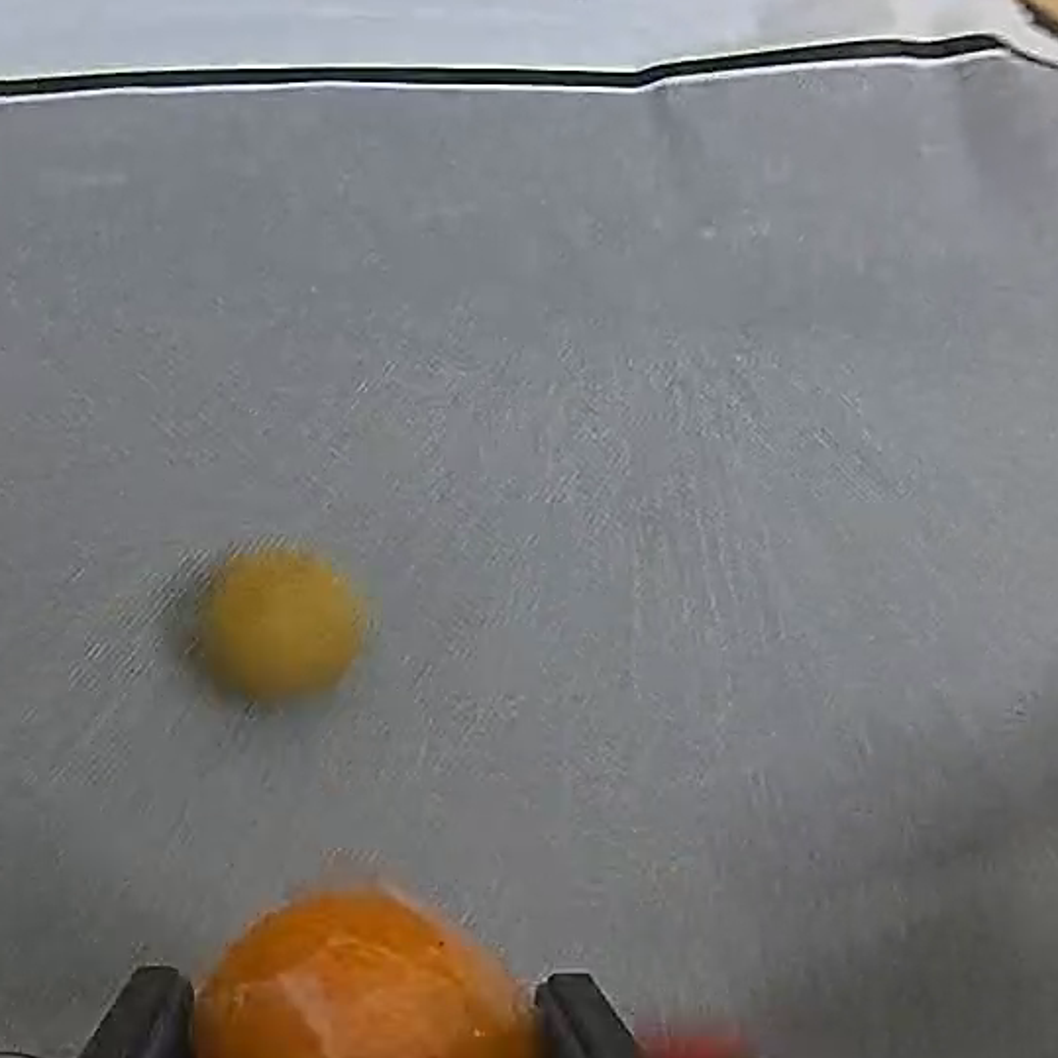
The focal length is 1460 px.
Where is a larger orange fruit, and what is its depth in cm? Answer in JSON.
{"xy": [366, 1055], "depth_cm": 12.1}
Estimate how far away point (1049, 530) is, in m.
0.29
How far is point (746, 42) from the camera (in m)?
0.33
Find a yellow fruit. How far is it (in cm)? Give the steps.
Location: (277, 629)
Opposite edges: (197, 625), (366, 625)
Apparent size = 366 - 197 = 169 px
Actual size ≈ 2.9 cm
Distance = focal length · actual size / apparent size = 1460 · 2.9 / 169 = 25.1 cm
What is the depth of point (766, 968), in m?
0.25
